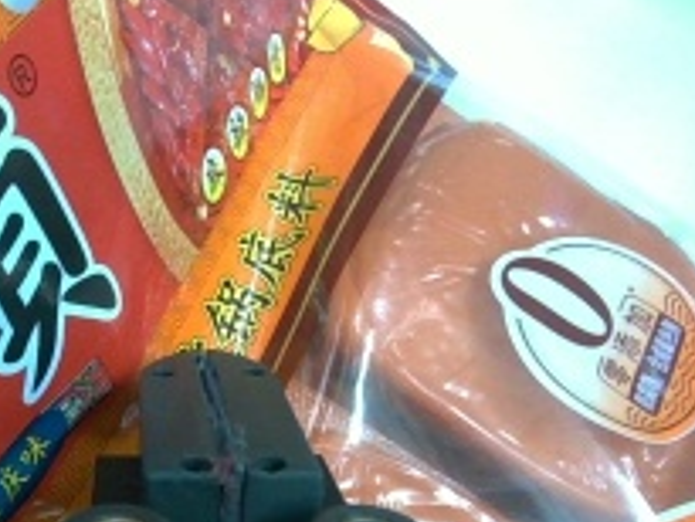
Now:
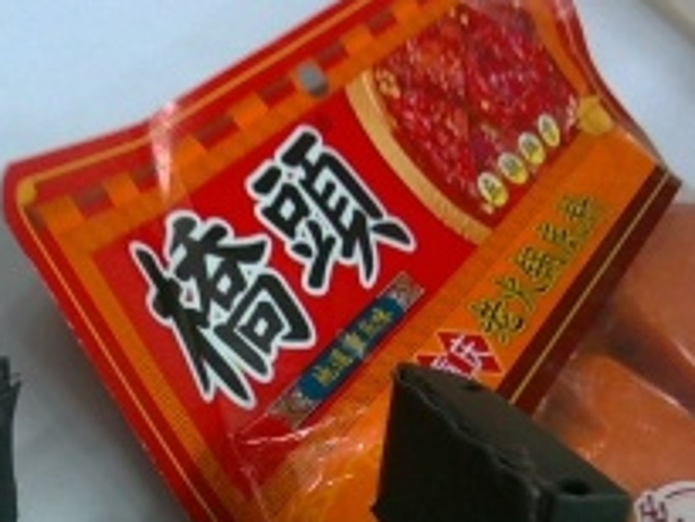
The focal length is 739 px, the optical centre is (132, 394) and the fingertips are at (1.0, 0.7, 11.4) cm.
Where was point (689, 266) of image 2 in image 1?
[436, 236]
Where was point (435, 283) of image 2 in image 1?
[127, 368]
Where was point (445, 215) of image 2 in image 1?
[161, 237]
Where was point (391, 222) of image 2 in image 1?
[97, 272]
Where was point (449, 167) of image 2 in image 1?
[178, 144]
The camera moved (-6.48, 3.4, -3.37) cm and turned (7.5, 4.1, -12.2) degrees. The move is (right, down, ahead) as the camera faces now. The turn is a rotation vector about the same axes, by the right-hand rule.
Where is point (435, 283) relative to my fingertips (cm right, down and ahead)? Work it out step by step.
In image 1: (127, 368)
Lens distortion: small
Without the rotation = (127, 368) rotated by (-7.5, -4.1, 12.2) degrees = (70, 458)
Shift in x = 70 - 435 = -365 px
Pixels from centre = 70 - 132 = -62 px
Depth = (focal length · move right - pixels from centre · move ahead) / shift = (739 · (-6.48) - (-62) · (-3.37)) / (-365) = (-4788.72 - 208.94) / (-365) = -4997.66 / (-365) = 13.7 cm
Right of the camera = (x - centre x) · depth / focal length = (435 - 132) · 13.7 / 739 = 5.6 cm
Down from the camera = (y - centre y) · depth / focal length = (283 - 394) · 13.7 / 739 = -2.1 cm
Offset = (right, down, depth) - fingertips = (5.6, -2.1, 13.7) - (1.0, 0.7, 11.4) = (4.6, -2.8, 2.3) cm
Between the fingers? no
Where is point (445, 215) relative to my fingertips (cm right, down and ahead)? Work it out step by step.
In image 1: (161, 237)
Lens distortion: small
Without the rotation = (161, 237) rotated by (-7.5, -4.1, 12.2) degrees = (130, 339)
Shift in x = 130 - 445 = -315 px
Pixels from centre = 130 - 132 = -2 px
Depth = (focal length · move right - pixels from centre · move ahead) / shift = (739 · (-6.48) - (-2) · (-3.37)) / (-315) = (-4788.72 - 6.74) / (-315) = -4795.46 / (-315) = 15.2 cm
Right of the camera = (x - centre x) · depth / focal length = (445 - 132) · 15.2 / 739 = 6.4 cm
Down from the camera = (y - centre y) · depth / focal length = (215 - 394) · 15.2 / 739 = -3.7 cm
Offset = (right, down, depth) - fingertips = (6.4, -3.7, 15.2) - (1.0, 0.7, 11.4) = (5.4, -4.4, 3.8) cm
Between the fingers? no
